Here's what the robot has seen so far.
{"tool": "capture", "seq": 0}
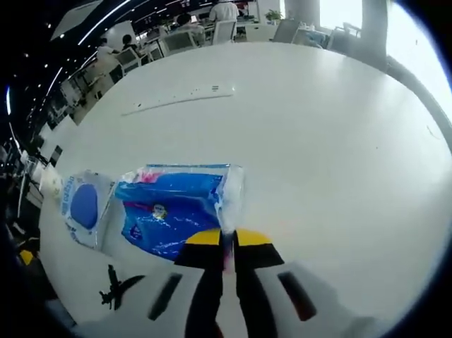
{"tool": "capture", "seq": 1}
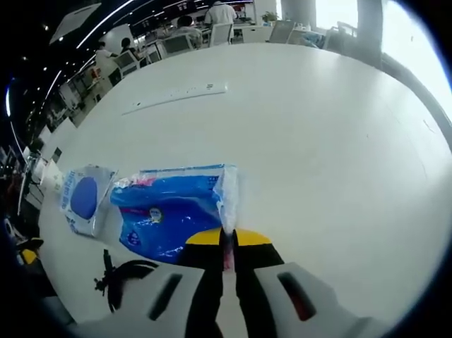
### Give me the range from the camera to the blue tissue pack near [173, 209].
About 12.7 cm.

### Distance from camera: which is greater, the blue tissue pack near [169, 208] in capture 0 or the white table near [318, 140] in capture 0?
The white table.

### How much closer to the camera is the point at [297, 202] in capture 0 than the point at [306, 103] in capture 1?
8.3 cm.

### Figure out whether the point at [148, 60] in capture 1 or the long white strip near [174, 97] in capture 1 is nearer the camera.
The long white strip near [174, 97] in capture 1.

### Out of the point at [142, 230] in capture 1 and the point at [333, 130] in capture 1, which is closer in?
The point at [142, 230] in capture 1.

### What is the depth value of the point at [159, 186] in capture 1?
About 12.6 cm.

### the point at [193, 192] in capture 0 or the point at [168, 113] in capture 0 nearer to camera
The point at [193, 192] in capture 0.

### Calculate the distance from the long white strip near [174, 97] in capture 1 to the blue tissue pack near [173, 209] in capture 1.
About 26.3 cm.

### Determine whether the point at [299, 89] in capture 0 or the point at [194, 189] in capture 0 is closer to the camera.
The point at [194, 189] in capture 0.

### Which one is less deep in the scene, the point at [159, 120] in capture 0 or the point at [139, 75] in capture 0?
The point at [159, 120] in capture 0.

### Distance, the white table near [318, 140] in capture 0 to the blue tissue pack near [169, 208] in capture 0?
About 19.0 cm.

